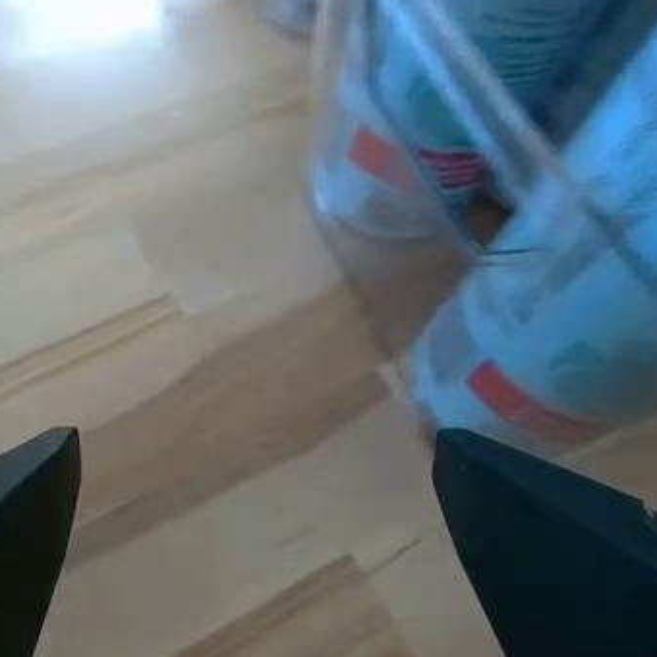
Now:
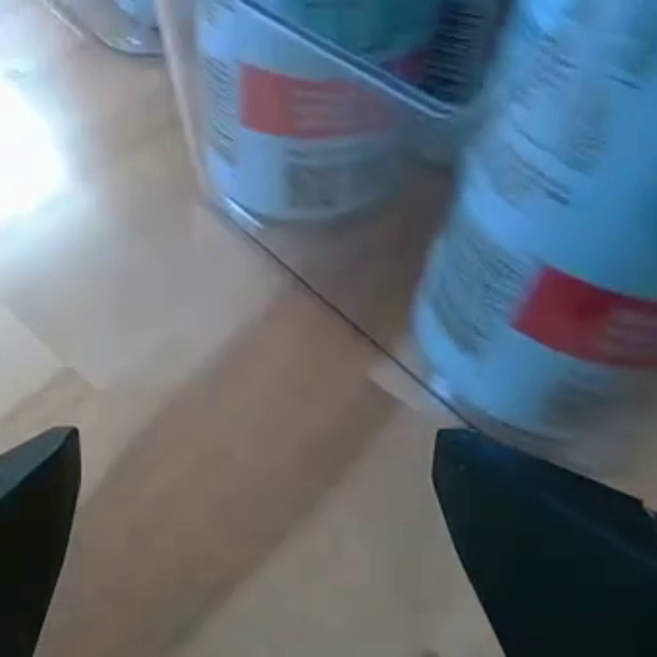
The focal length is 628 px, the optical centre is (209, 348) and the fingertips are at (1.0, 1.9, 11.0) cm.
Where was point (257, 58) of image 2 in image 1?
[373, 126]
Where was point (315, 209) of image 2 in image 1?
[381, 229]
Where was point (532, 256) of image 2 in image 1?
[486, 350]
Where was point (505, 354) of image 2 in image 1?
[458, 394]
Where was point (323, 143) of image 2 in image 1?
[399, 192]
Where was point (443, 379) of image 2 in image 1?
[421, 389]
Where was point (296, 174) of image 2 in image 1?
[374, 202]
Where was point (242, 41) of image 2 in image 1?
[370, 111]
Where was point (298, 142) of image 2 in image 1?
[382, 183]
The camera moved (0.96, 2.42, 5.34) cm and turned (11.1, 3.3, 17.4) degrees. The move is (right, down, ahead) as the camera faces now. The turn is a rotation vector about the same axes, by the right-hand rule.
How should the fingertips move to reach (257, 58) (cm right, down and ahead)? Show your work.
In image 1: (373, 126)
Lens distortion: small
Corrected for the turn = (373, 126) rotated by (-11.1, -3.3, -17.4) degrees = (277, 225)
Shift in y = 225 - 58 = 167 px
Pixels from centre = 225 - 348 = -123 px
Depth = (focal length * move down - pixels from centre * move ahead) / shift = (628 * 2.42 - (-123) * 5.34) / 167 = (1519.76 - (-656.82)) / 167 = 2176.58 / 167 = 13.0 cm
Right of the camera = (x - centre x) * depth / focal length = (257 - 209) * 13.0 / 628 = 1.0 cm
Down from the camera = (y - centre y) * depth / focal length = (58 - 348) * 13.0 / 628 = -6.0 cm
Offset = (right, down, depth) - fingertips = (1.0, -6.0, 13.0) - (1.0, 1.9, 11.0) = (0.0, -7.9, 2.0) cm
Between the fingers? no
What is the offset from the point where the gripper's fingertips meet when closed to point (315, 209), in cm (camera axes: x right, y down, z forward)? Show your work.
In image 1: (381, 229)
Lens distortion: small
Corrected for the turn = (381, 229) rotated by (-11.1, -3.3, -17.4) degrees = (316, 312)
Shift in y = 312 - 209 = 103 px
Pixels from centre = 312 - 348 = -36 px
Depth = (focal length * move down - pixels from centre * move ahead) / shift = (628 * 2.42 - (-36) * 5.34) / 103 = (1519.76 - (-192.24)) / 103 = 1712 / 103 = 16.6 cm
Right of the camera = (x - centre x) * depth / focal length = (315 - 209) * 16.6 / 628 = 2.8 cm
Down from the camera = (y - centre y) * depth / focal length = (209 - 348) * 16.6 / 628 = -3.7 cm
Offset = (right, down, depth) - fingertips = (2.8, -3.7, 16.6) - (1.0, 1.9, 11.0) = (1.8, -5.6, 5.6) cm
Between the fingers? no
